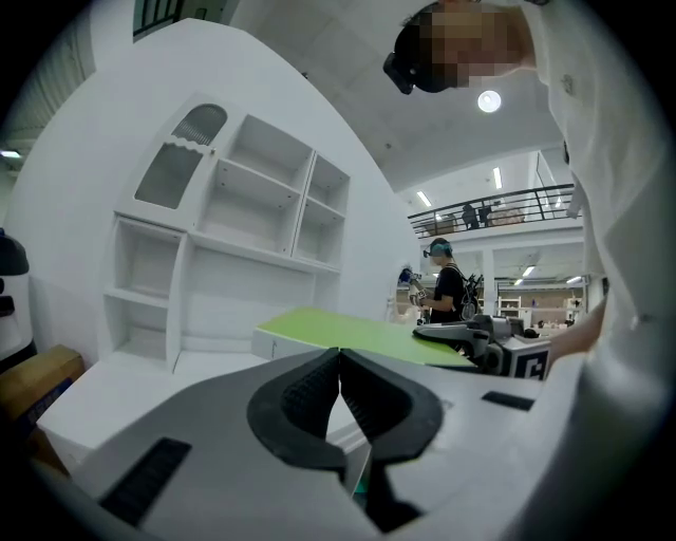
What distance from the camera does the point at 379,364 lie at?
0.082 m

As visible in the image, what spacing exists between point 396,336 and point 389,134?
558.3 cm

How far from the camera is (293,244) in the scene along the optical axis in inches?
26.56

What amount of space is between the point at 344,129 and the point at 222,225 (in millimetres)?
1531

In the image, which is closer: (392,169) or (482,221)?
(482,221)

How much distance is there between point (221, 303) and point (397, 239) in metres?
1.787

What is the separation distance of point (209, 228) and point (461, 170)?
6127 millimetres

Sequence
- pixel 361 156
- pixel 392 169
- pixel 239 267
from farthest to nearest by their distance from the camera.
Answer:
1. pixel 392 169
2. pixel 361 156
3. pixel 239 267

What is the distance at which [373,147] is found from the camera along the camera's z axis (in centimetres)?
427.0

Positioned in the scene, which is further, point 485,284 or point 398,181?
point 398,181

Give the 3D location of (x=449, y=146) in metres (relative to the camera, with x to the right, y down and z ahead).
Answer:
(3.306, -3.703, 3.459)

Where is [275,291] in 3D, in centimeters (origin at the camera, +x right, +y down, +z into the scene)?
(-35.4, 11.7, 85.5)

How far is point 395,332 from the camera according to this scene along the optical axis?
23.4cm

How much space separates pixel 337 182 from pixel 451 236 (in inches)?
168.62

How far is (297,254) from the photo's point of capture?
0.948m

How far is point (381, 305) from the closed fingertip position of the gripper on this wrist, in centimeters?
149.5

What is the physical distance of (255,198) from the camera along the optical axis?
0.750m

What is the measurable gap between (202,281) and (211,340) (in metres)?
0.284

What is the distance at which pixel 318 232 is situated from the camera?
3.458 feet

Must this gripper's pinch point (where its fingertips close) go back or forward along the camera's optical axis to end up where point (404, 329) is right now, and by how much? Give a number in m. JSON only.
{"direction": "forward", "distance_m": 0.150}

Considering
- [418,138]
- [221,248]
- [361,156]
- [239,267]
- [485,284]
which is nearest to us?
[221,248]

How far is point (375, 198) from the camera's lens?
155.1 cm

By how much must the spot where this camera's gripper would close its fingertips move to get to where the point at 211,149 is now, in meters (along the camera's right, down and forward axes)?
(-0.491, -0.515, 0.314)

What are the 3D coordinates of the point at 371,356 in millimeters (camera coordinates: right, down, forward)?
(21, 55, 93)

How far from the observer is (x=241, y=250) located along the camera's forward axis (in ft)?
1.979

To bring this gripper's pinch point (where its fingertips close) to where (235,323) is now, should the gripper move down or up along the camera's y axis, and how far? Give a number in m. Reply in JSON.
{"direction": "down", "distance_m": 0.217}

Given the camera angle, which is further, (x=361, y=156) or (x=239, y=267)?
(x=361, y=156)
